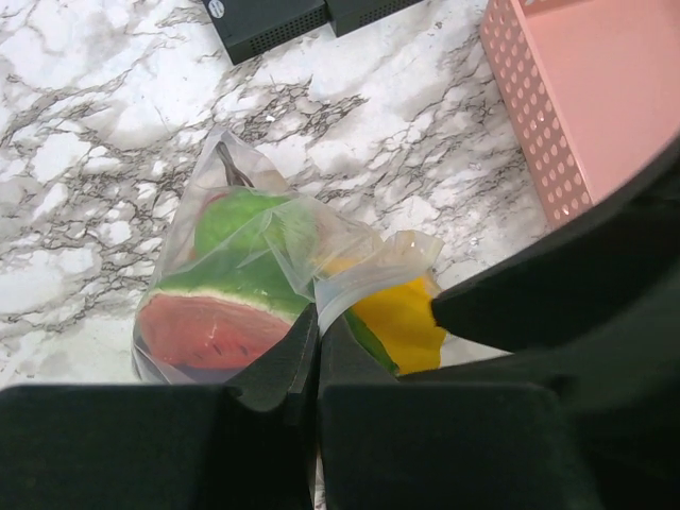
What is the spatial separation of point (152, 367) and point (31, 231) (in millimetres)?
271

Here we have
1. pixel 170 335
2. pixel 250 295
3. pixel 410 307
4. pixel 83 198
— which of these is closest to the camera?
pixel 250 295

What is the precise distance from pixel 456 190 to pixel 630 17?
0.24m

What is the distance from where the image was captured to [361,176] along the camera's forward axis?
14.78 inches

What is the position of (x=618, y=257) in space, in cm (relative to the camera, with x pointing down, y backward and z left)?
(-0.1, -10.3, -6.9)

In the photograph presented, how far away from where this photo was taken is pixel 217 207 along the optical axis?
233 mm

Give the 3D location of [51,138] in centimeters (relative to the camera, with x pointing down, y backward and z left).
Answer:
(-11.5, -39.0, 27.7)

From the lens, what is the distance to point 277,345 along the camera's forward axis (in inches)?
3.99

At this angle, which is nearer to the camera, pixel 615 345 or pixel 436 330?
pixel 615 345

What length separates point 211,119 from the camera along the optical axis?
0.39 m

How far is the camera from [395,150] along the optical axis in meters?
0.38

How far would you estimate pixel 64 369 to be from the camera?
0.36 meters

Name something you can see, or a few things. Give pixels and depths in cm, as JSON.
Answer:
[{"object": "green fruit", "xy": [250, 223], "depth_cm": 21.0}, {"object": "watermelon slice", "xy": [207, 324], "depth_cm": 17.5}, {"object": "yellow fruit", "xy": [404, 320], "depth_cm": 20.7}, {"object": "bag", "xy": [260, 250], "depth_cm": 18.7}]

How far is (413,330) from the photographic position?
0.21m

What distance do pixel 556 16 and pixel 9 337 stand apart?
581 mm

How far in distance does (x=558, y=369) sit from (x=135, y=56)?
462mm

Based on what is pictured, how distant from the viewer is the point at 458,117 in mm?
381

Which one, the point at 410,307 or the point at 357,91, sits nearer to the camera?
the point at 410,307
